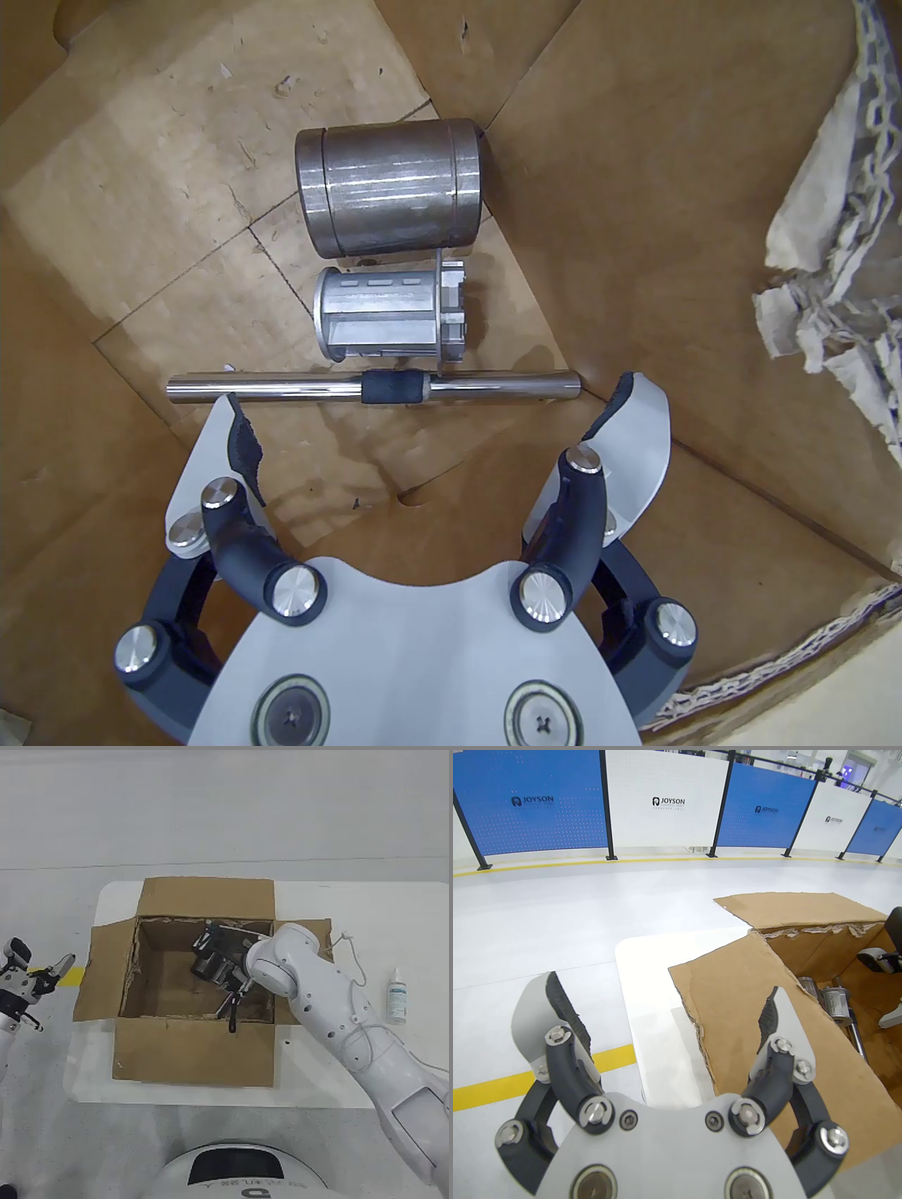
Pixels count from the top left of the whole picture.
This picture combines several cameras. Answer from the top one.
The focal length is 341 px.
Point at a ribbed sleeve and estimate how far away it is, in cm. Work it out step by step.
Location: (382, 317)
Endpoints: (313, 313), (463, 309)
Size in the image = sqrt((463 - 313)^2 + (313 - 309)^2) = 150 px
True size ≈ 6.1 cm
Depth = focal length * true size / size in the image = 341 * 6.1 / 150 = 13.9 cm
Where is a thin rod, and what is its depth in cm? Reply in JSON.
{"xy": [281, 388], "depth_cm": 17.6}
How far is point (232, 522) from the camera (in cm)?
7.1
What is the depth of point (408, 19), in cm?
13.2
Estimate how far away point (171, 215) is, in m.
0.16
